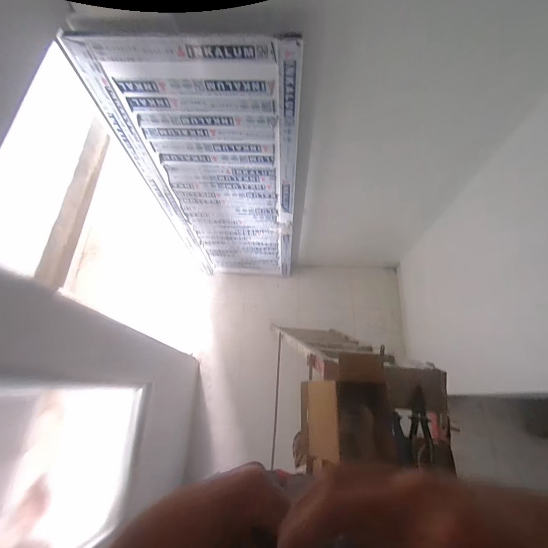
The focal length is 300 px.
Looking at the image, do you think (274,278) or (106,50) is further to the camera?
(274,278)

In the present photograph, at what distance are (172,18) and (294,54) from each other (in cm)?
39.9

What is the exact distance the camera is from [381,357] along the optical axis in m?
0.740

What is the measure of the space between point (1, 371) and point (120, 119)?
3.327 feet

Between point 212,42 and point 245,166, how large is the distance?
0.576 metres

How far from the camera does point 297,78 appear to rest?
3.492 ft

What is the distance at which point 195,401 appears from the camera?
7.440 ft

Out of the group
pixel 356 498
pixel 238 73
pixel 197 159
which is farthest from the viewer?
pixel 197 159

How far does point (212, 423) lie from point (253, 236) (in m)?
1.385

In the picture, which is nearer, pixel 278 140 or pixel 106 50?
pixel 106 50

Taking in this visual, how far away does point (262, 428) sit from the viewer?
223.0 cm

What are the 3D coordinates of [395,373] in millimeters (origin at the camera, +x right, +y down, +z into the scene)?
(292, 239, 728)

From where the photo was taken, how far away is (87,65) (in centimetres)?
105.6

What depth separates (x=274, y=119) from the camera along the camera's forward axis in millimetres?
1248

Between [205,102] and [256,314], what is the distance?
5.868ft

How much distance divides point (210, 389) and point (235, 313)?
2.146ft

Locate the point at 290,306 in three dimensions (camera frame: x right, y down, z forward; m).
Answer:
(0.151, 0.295, 2.742)

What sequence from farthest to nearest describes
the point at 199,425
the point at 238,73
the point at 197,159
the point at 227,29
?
the point at 199,425, the point at 197,159, the point at 238,73, the point at 227,29

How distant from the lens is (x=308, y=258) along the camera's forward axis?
2.769m

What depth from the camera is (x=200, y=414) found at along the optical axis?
2.212 m

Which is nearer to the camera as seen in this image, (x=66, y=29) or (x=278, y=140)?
(x=66, y=29)

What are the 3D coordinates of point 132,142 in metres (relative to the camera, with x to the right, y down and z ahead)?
(-0.643, -0.598, 1.375)

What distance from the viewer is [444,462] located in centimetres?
64.9
